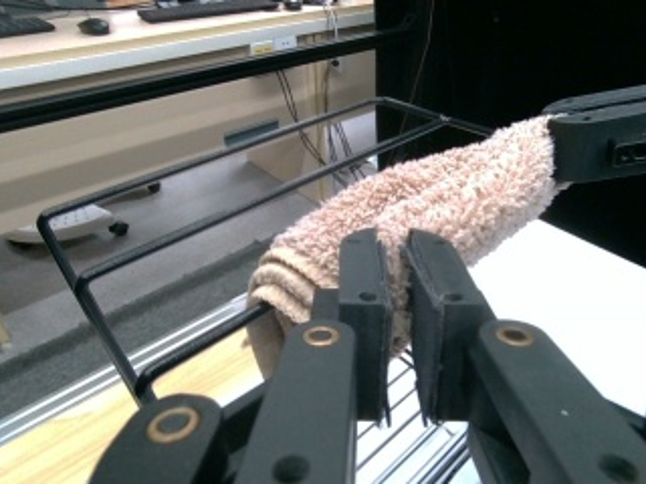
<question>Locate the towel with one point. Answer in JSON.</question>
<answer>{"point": [445, 190]}</answer>
